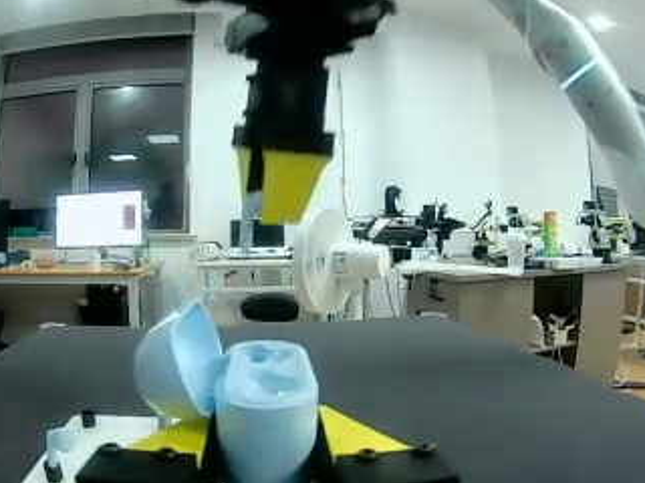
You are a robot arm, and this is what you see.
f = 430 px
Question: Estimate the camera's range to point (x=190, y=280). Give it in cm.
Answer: Somewhere near 251.8 cm.

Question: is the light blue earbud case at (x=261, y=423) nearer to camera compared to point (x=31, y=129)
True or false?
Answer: true

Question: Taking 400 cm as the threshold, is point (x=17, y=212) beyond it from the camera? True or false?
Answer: false

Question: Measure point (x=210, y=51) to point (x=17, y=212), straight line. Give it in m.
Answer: About 1.820 m.

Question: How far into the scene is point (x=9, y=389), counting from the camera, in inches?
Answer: The camera is 12.3 in from point (x=9, y=389).

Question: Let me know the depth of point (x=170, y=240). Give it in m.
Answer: Roughly 2.540 m from the viewpoint.

